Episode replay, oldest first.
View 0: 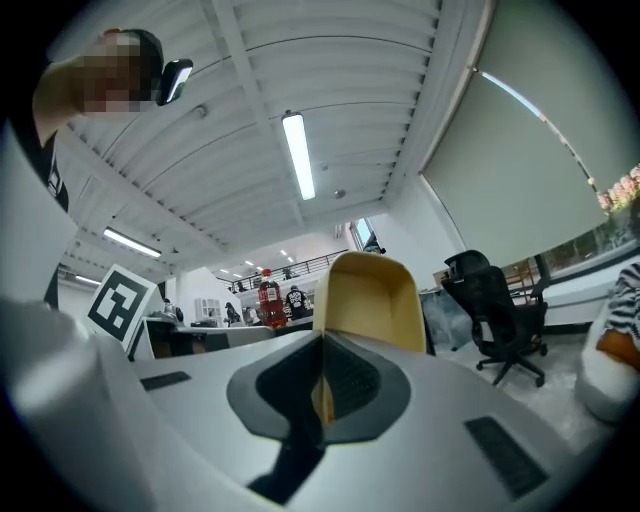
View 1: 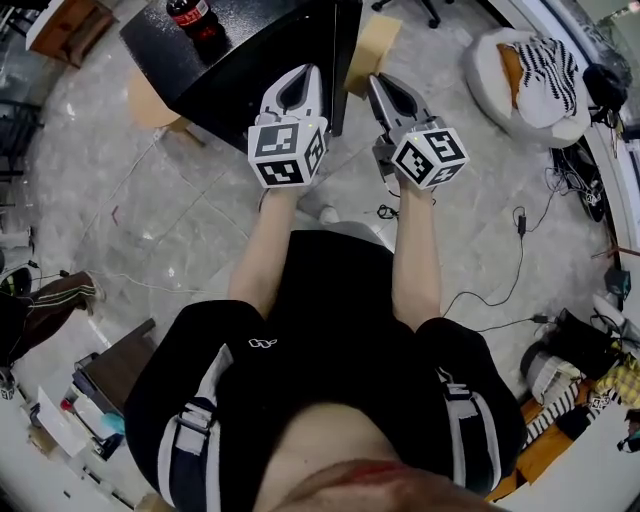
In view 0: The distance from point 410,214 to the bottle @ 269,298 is 279 centimetres.
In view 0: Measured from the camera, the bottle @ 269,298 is 36 centimetres away.
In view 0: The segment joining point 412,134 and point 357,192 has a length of 138 centimetres.
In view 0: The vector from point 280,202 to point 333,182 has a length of 92 centimetres.
